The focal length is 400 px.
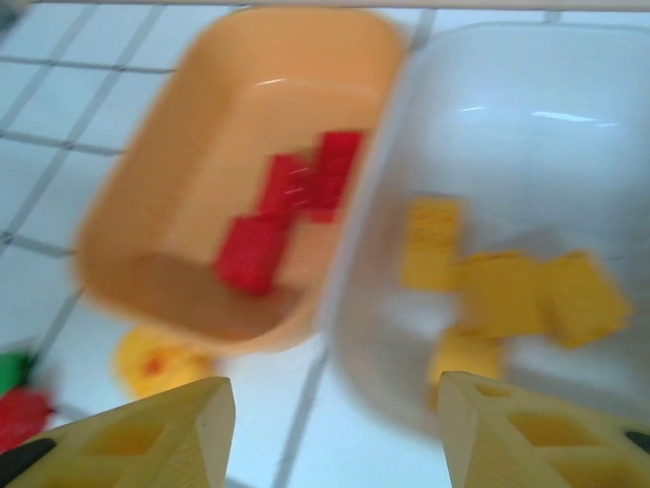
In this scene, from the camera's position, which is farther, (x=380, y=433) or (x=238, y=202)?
(x=238, y=202)

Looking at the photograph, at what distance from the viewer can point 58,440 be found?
64 millimetres

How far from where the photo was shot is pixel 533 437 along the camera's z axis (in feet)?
0.229

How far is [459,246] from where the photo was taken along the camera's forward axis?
25.1 cm

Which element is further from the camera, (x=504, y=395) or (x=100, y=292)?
(x=100, y=292)

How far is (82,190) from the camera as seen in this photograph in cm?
34.8

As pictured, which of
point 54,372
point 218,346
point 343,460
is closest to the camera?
point 218,346

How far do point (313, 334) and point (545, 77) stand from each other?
220 millimetres

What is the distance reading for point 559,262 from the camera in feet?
0.672

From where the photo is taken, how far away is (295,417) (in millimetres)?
234

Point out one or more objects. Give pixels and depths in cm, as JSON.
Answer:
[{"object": "white bin", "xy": [528, 122], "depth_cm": 27.6}]

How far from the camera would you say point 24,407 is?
0.248 metres

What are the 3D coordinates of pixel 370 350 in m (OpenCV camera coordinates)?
(0.027, 0.060, 0.236)

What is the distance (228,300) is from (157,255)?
0.068 metres

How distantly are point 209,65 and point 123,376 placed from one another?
230mm

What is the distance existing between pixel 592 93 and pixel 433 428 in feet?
0.743

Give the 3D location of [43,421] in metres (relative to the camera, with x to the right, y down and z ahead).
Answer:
(-0.182, 0.112, 0.256)

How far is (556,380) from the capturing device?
0.211 m
